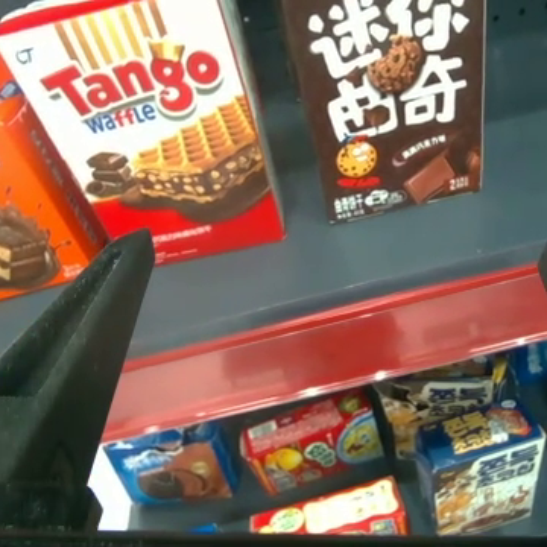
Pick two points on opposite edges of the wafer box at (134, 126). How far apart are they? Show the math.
Real size ≈ 9.2 cm
Edge pixels: (57, 144), (256, 99)
Size in pixels = √((256 − 57)² + (144 − 99)²) = 204 px
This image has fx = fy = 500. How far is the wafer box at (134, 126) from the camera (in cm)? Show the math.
Depth = focal length × real size ÷ size in pixels = 500 × 9.2 ÷ 204 = 22.5 cm
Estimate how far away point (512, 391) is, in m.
0.48
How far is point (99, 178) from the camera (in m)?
0.23
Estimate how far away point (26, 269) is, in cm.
26.9
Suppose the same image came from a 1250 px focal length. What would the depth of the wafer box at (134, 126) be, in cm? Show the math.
Depth = focal length × real size ÷ size in pixels = 1250 × 9.2 ÷ 204 = 56.4 cm
